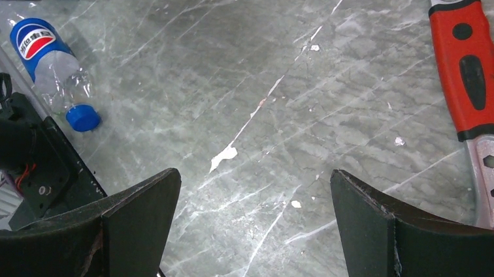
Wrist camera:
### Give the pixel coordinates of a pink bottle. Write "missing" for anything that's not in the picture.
missing

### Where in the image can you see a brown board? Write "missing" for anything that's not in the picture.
missing

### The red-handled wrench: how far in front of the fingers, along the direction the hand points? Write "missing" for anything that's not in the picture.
Looks like 2.9 inches.

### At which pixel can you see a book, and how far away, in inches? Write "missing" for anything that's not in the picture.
missing

